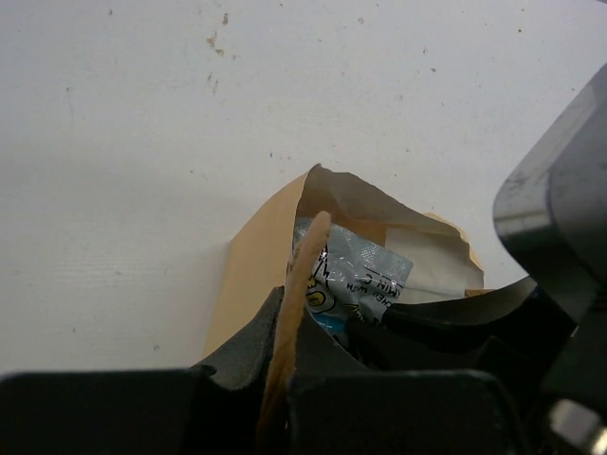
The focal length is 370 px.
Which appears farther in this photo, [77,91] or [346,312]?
[77,91]

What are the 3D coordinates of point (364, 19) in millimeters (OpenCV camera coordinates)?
(67, -256, 444)

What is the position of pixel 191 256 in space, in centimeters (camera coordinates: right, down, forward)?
(-10.3, 2.2, 32.0)

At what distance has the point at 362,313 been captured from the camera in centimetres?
17.2

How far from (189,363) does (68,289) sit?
110mm

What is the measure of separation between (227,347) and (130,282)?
0.238 m

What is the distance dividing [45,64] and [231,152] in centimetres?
17.3

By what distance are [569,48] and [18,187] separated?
2.388 feet

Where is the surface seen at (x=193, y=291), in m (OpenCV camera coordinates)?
(-0.099, 0.052, 0.315)

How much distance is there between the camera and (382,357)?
0.140m

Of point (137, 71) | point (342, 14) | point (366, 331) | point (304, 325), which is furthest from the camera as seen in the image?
point (342, 14)

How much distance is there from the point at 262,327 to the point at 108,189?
0.258 metres

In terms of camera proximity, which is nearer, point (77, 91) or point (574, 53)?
point (77, 91)

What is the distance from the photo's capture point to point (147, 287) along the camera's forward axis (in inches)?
11.96

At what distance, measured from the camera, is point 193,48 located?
0.364 metres

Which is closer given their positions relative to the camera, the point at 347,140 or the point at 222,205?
the point at 222,205

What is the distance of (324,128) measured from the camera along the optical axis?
39.2cm

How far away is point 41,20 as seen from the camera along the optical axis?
32.4 cm

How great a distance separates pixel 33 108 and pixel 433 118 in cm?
40.6

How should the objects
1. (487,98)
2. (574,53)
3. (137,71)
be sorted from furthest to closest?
(574,53), (487,98), (137,71)

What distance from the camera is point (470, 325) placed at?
13.1 cm

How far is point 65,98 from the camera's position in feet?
1.037

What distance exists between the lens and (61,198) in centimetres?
29.8
